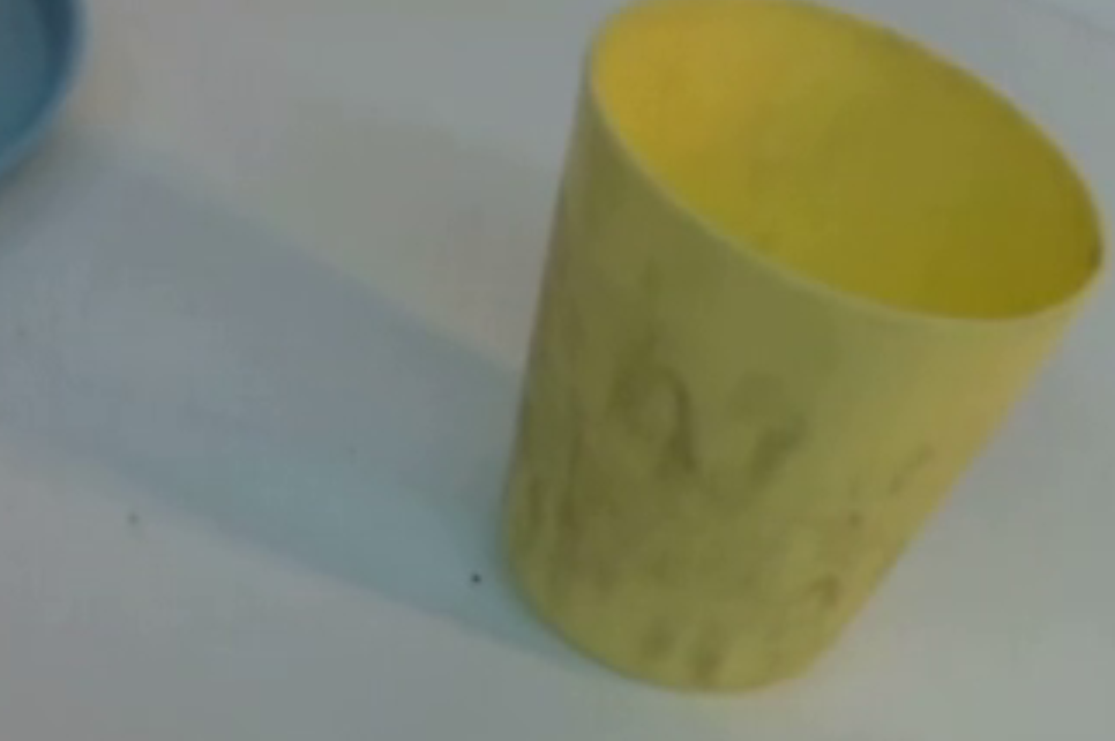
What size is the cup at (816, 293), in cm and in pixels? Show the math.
Actual size ≈ 10.4 cm
Edges: (731, 689), (875, 26)
Size in pixels = √((875 - 731)² + (689 - 26)²) = 678 px
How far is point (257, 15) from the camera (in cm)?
41.8
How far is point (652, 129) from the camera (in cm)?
31.1
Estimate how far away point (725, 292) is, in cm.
26.8
